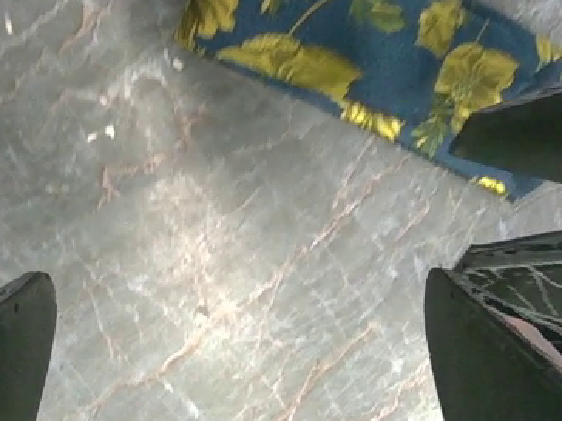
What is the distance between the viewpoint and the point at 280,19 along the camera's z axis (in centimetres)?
17.3

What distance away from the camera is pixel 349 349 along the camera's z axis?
0.275 m

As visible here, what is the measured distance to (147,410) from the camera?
0.237 meters

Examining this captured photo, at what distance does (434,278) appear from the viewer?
0.462ft

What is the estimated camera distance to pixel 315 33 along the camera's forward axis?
0.171 metres

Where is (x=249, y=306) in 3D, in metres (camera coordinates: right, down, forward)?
(-0.012, 0.035, 0.248)

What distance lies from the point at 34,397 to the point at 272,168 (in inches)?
5.14

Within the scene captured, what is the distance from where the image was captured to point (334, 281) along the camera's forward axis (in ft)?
0.867

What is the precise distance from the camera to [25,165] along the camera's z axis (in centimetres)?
20.1

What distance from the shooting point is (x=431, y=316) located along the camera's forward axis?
0.145 metres

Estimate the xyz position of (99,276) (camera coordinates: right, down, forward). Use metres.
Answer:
(-0.061, 0.022, 0.219)

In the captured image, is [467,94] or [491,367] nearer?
[491,367]

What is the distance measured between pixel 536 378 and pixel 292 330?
171 millimetres

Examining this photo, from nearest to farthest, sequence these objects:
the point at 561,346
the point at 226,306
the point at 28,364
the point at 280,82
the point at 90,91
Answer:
the point at 561,346
the point at 28,364
the point at 280,82
the point at 90,91
the point at 226,306

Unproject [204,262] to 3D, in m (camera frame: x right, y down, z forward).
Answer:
(-0.028, 0.018, 0.236)

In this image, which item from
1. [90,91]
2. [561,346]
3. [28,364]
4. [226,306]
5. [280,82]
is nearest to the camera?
[561,346]

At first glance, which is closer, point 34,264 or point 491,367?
point 491,367

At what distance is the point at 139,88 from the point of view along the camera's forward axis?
0.700ft

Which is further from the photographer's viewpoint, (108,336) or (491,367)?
(108,336)

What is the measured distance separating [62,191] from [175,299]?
2.18 inches

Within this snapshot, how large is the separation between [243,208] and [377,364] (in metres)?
0.095

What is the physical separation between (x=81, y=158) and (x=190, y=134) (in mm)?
38

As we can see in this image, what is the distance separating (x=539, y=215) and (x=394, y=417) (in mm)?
113
